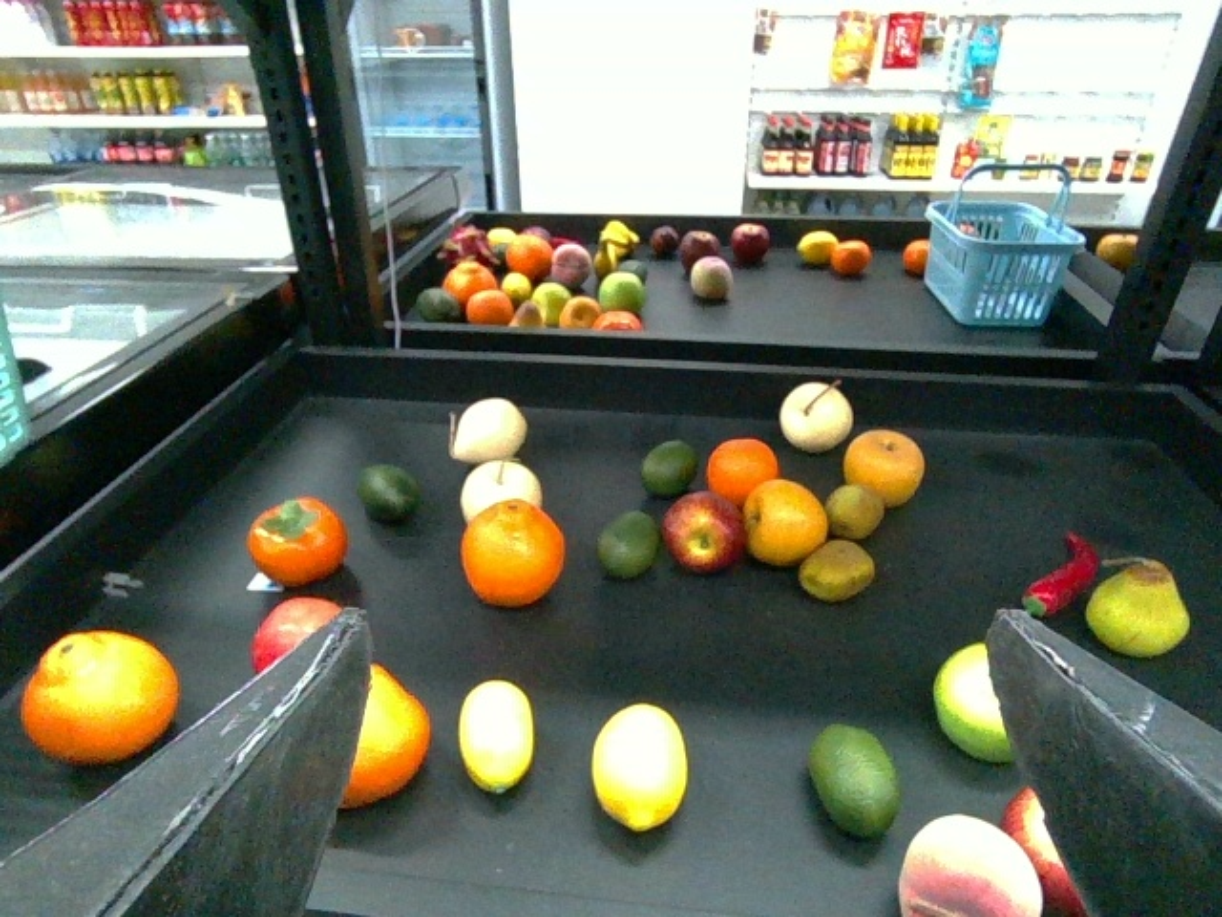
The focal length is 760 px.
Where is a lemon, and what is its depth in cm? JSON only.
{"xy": [638, 765], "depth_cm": 51.1}
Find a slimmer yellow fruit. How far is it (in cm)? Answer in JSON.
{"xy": [497, 736], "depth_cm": 54.1}
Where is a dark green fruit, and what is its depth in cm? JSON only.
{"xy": [852, 776], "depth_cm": 51.7}
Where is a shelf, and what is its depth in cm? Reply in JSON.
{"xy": [747, 660], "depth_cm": 66.4}
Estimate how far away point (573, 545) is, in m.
0.807
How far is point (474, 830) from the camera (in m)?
0.523
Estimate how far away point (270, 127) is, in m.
0.934
